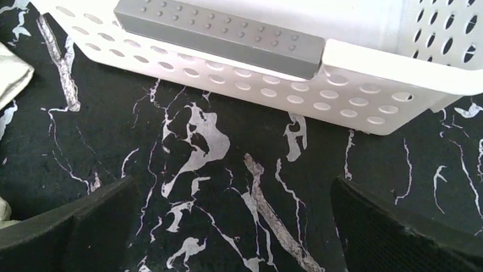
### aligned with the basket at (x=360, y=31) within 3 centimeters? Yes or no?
No

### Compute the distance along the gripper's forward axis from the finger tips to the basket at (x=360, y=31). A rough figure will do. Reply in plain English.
To be level with the basket at (x=360, y=31), the gripper must still advance 5 inches.

